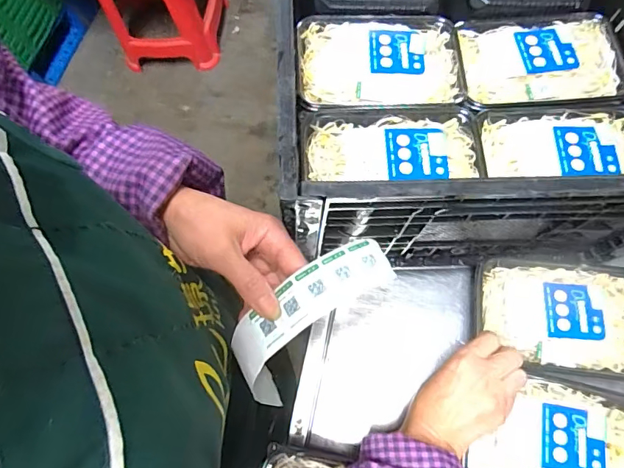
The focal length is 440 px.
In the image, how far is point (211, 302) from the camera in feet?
1.143

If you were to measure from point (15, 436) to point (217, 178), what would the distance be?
0.851 ft

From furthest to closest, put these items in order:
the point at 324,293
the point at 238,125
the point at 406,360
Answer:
the point at 238,125 → the point at 406,360 → the point at 324,293

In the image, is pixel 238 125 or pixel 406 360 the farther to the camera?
pixel 238 125

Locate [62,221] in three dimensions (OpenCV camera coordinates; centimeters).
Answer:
(-12.9, -0.6, 22.9)

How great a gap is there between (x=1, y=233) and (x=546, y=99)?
0.505 m

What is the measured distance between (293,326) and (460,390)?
0.653 feet

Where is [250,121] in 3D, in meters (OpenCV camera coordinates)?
(-0.219, -0.399, 1.571)

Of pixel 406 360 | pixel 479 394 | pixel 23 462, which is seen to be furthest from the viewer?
pixel 406 360

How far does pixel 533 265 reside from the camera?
0.516 meters

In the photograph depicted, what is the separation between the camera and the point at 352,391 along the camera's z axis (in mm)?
560

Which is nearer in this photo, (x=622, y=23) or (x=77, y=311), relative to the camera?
(x=77, y=311)

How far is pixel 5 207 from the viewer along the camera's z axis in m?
0.203

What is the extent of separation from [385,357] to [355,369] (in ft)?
0.136

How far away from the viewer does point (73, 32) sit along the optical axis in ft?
5.500

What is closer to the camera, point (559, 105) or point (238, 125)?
point (559, 105)

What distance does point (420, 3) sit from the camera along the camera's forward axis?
19.83 inches

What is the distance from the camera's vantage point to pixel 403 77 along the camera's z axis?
1.553 feet

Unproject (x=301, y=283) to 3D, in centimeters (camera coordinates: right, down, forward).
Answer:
(-0.8, 3.7, 32.7)

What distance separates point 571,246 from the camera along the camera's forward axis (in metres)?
0.514

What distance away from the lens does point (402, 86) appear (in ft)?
1.544

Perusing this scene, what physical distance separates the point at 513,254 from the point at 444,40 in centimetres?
25.7

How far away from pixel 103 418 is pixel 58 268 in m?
0.071
